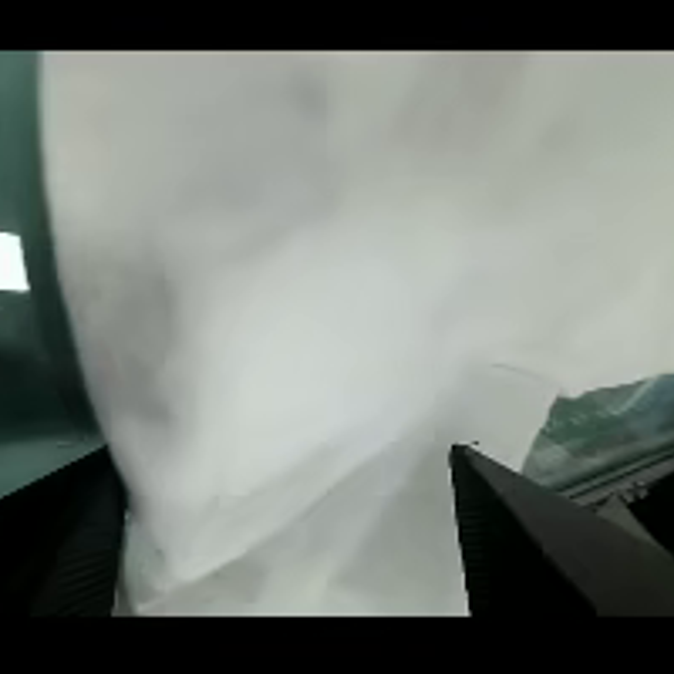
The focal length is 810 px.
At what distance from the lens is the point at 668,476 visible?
0.65m

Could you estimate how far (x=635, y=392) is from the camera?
47.0cm

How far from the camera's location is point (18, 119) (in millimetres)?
116

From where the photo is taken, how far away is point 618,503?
1.935 feet

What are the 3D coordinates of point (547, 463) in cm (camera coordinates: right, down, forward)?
(11.5, 6.9, 44.8)

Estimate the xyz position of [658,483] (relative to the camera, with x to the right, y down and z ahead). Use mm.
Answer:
(251, 114, 641)

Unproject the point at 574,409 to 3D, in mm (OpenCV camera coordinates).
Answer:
(119, 37, 412)

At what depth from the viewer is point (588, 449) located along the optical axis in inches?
19.33

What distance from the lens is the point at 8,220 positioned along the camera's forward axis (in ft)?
0.41

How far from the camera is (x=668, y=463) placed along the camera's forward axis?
65.7 centimetres

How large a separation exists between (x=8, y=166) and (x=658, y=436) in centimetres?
57.0

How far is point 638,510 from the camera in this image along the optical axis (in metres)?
0.62

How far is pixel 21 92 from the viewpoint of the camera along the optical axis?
0.372ft
